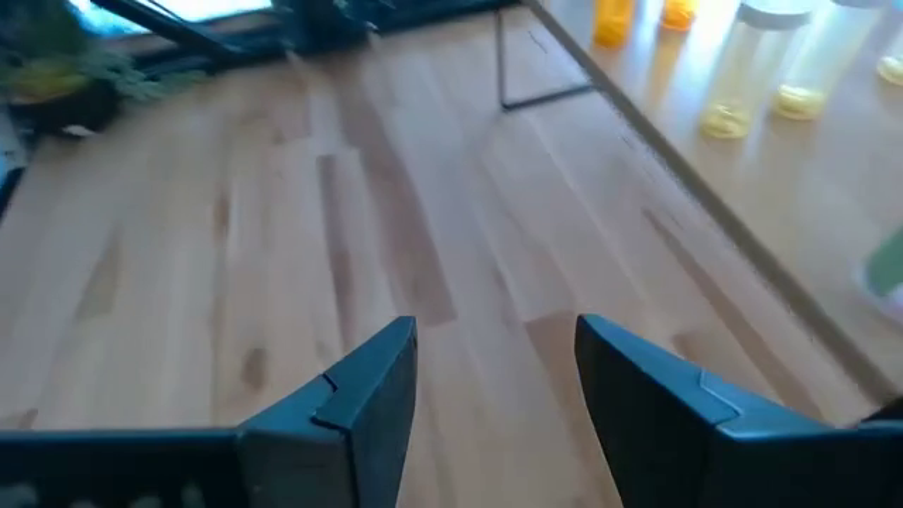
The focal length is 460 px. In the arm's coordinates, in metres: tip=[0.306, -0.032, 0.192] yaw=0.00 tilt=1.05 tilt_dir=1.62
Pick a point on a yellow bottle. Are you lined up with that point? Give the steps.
Yellow bottle: at (615, 35)
Spot straight below the gripper: (512, 505)
Gap right in the image ≈ 0.081 m
Gap up in the image ≈ 0.224 m
Image right, in the arm's axes = (cos(yaw), sin(yaw)) = (cos(0.00), sin(0.00)) = (1.000, 0.000)
Image up, in the arm's axes = (-sin(yaw), cos(yaw)) = (0.000, 1.000)
Move = gap right × image right + gap up × image up = 0.081 × (1.000, 0.000) + 0.224 × (0.000, 1.000) = (0.081, 0.224) m
New position = tip + move = (0.306, -0.032) + (0.081, 0.224) = (0.387, 0.192) m
Length of the move = √(0.081² + 0.224²) = 0.238 m
Lined up (within 0.02 m)? 0.238 ≥ 0.02, so no
